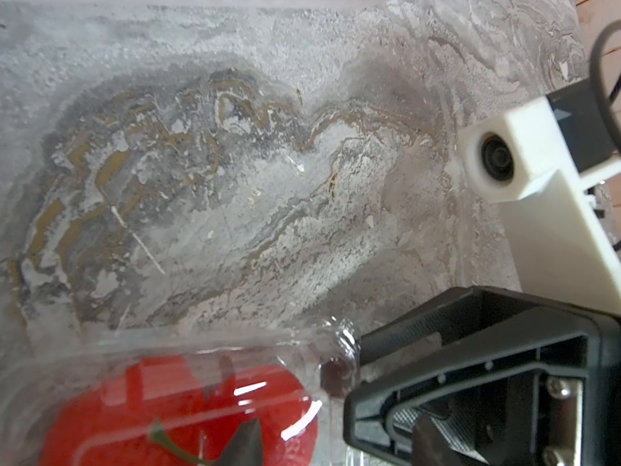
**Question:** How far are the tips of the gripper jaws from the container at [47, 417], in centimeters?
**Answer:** 8.2

